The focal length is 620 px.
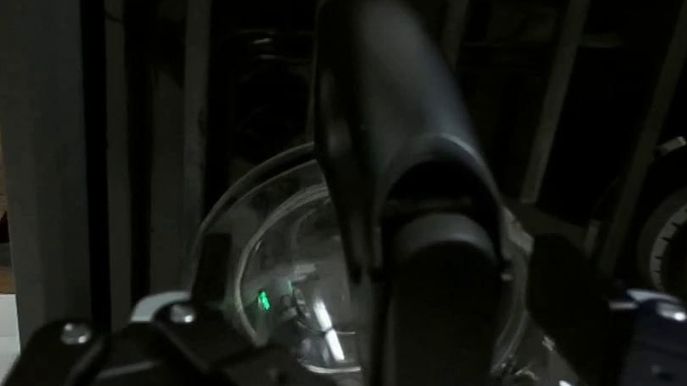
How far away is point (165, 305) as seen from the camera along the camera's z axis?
0.383ft

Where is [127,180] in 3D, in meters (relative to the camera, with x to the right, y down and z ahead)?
(-0.101, -0.006, 0.281)

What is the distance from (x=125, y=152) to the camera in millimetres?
275

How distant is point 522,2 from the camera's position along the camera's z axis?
29.2 cm

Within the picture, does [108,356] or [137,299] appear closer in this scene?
[108,356]

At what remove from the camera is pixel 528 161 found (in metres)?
0.298

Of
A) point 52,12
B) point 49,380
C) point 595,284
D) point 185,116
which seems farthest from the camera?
point 185,116

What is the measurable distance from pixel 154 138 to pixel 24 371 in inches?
7.72

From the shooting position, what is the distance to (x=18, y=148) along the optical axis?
23.9 centimetres

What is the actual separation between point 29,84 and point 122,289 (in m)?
0.118

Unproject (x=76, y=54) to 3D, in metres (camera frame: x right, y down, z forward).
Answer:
(-0.105, -0.055, 0.234)

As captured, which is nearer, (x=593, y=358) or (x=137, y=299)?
(x=593, y=358)

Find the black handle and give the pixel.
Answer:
(391,93)

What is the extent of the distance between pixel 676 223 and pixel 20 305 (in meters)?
0.362

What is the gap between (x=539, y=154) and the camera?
0.970ft

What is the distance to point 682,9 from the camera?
28.3 cm

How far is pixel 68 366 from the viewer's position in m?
0.097
